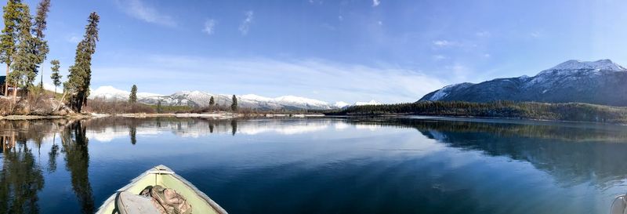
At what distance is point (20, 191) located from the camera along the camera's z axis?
1395cm

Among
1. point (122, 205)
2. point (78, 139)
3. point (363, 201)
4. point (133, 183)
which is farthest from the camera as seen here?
point (78, 139)

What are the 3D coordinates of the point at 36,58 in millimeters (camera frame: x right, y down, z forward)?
(-56488, -9907, 66062)

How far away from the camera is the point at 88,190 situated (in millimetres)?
14898

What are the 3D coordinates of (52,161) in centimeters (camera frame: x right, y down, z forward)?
(-1723, 356, 2136)

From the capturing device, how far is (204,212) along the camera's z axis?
10.7 m

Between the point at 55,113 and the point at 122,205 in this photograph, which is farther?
the point at 55,113

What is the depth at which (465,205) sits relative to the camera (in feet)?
46.5

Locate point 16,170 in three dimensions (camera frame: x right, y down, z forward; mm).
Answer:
(-16508, 3533, 18031)

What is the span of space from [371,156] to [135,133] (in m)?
33.1

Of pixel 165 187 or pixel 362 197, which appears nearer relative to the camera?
pixel 165 187

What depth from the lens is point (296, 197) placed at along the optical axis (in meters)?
14.7

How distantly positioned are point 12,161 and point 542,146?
4909cm

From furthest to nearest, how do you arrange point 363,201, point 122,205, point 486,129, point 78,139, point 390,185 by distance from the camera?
point 486,129 → point 78,139 → point 390,185 → point 363,201 → point 122,205

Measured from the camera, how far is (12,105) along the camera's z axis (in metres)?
62.0

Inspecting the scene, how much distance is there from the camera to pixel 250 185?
54.1 feet

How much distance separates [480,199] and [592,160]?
2060 centimetres

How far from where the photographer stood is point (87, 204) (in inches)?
502

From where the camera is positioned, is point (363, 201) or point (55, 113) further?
point (55, 113)

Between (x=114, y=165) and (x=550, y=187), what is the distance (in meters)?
26.5

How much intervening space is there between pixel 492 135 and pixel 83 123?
7311cm

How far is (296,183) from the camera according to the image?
17172mm

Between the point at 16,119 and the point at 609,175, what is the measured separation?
84.1m
